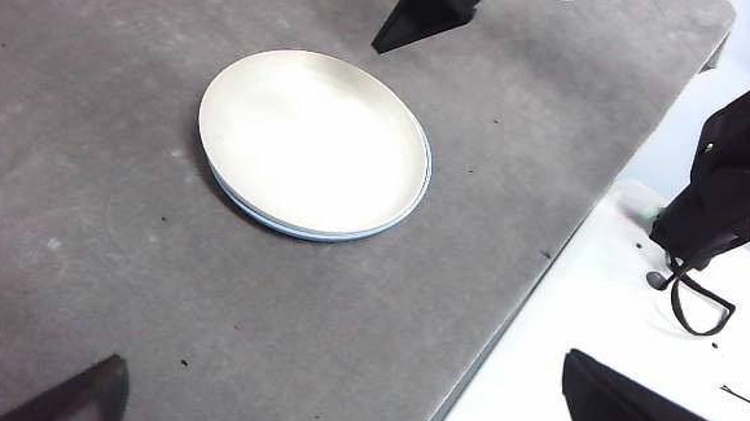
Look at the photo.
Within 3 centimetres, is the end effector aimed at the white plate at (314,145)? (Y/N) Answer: N.
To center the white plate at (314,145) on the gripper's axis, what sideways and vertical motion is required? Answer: Left 3.2 centimetres; down 4.6 centimetres.
